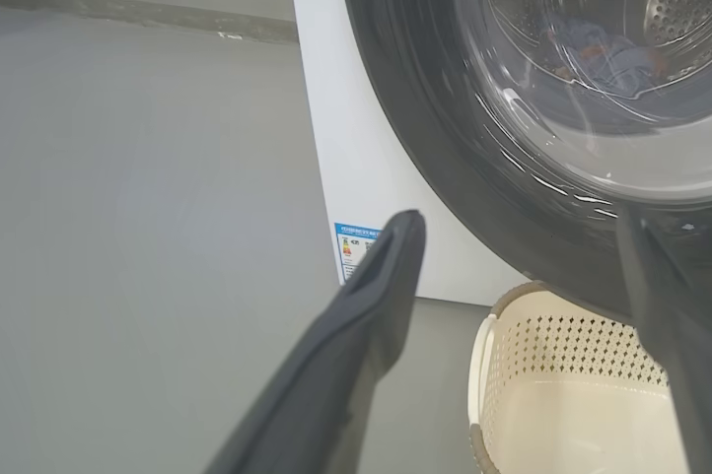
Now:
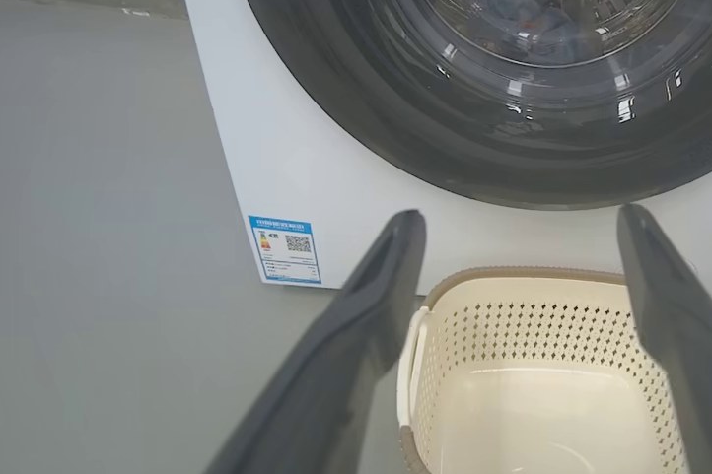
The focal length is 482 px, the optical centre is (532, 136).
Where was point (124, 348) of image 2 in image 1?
[219, 339]
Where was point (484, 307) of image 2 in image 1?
[545, 320]
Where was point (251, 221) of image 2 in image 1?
[337, 228]
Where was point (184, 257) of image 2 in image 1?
[271, 259]
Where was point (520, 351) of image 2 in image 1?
[578, 365]
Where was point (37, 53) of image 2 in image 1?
[145, 71]
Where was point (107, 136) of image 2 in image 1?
[205, 147]
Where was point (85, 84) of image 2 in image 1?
[185, 99]
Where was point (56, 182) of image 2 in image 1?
[161, 187]
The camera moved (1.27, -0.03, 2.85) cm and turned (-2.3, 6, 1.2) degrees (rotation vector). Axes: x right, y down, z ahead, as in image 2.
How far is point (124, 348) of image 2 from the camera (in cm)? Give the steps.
In image 1: (219, 339)
Lens distortion: too large to triangulate
Depth by eye ≈ 48.1 cm
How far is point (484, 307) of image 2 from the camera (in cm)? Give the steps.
In image 1: (545, 320)
Lens distortion: small
Without the rotation = (545, 320) rotated by (2.3, -6, -1.2) degrees = (498, 299)
Shift in x = 498 - 484 = 14 px
Pixels from centre = 498 - 532 = -34 px
Depth = (focal length * move right - pixels from centre * move ahead) / shift = (482 * 1.27 - (-34) * 2.85) / 14 = (612.14 - (-96.9)) / 14 = 709.04 / 14 = 50.6 cm
